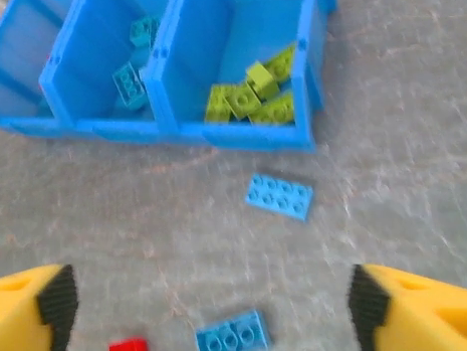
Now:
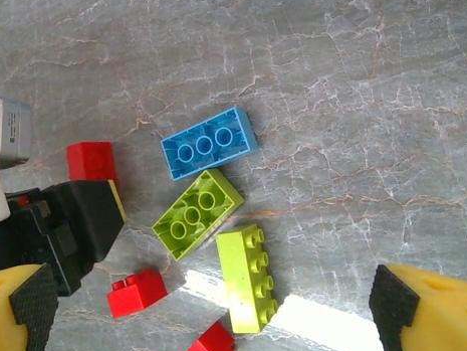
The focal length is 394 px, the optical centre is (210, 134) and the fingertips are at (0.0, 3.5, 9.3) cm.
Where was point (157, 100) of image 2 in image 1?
[190, 294]
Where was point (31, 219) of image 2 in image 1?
out of view
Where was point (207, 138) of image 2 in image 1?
[233, 335]
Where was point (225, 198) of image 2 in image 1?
out of view
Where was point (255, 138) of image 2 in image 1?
[270, 337]
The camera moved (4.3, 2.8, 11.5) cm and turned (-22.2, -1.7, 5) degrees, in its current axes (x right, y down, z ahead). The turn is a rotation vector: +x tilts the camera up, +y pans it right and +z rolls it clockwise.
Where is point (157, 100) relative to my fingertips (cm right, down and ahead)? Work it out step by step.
Same point in image 1: (190, 294)
Lens distortion: small
Corrected for the turn = (190, 294) rotated by (22.2, 1.7, -5) degrees = (209, 134)
Shift in x = 209 − 157 = 52 px
Pixels from centre = 209 − 210 = -1 px
Depth = (focal length × move right − pixels from centre × move ahead) / shift = (394 × 4.3 − (-1) × 11.5) / 52 = (1694.2 − (-11.5)) / 52 = 1705.7 / 52 = 32.8 cm
Right of the camera = (x − centre x) × depth / focal length = (157 − 210) × 32.8 / 394 = -4.4 cm
Down from the camera = (y − centre y) × depth / focal length = (100 − 134) × 32.8 / 394 = -2.8 cm
From the fingertips = (right, down, depth) − fingertips = (-4.4, -2.8, 32.8) − (0.0, 3.5, 9.3) = (-4.4, -6.3, 23.5) cm
If I closed now, would that point be between the fingertips? no
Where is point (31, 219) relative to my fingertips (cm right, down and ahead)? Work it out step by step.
Same point in image 1: out of view, so can't triangulate
Depth ≈ 23.1 cm
Right of the camera = (x − centre x) × depth / focal length = (31 − 210) × 23.1 / 394 = -10.5 cm
Down from the camera = (y − centre y) × depth / focal length = (219 − 134) × 23.1 / 394 = 5.0 cm
From the fingertips = (right, down, depth) − fingertips = (-10.5, 5.0, 23.1) − (0.0, 3.5, 9.3) = (-10.5, 1.5, 13.8) cm
If I closed now, would that point be between the fingertips? no
